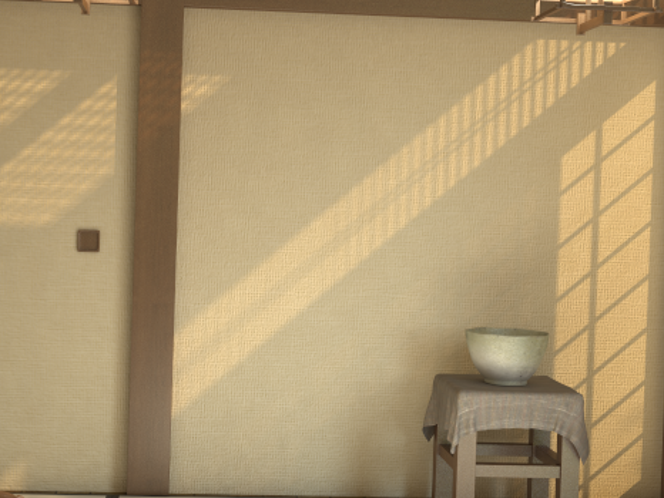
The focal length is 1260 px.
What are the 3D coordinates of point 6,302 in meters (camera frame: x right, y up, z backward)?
(-1.48, -0.24, -5.70)

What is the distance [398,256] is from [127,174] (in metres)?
1.30

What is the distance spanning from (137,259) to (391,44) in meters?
1.53

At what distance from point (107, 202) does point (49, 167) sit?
31 centimetres

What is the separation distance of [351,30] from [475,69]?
0.60m

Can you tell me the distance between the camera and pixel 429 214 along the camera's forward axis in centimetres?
589

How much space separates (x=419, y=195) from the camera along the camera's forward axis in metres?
5.88

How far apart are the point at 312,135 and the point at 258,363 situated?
1.08 m

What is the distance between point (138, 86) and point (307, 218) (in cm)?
98

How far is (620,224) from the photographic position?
599cm

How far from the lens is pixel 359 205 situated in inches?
230

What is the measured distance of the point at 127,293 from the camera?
5753 millimetres

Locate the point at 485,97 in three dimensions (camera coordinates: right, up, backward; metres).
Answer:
(0.71, 0.71, -5.89)

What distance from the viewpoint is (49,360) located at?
226 inches

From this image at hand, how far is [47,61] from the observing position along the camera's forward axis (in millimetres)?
5668

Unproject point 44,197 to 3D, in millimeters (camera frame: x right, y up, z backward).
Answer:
(-1307, 237, -5695)

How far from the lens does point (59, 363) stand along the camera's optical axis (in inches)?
226

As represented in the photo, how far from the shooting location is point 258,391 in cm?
584
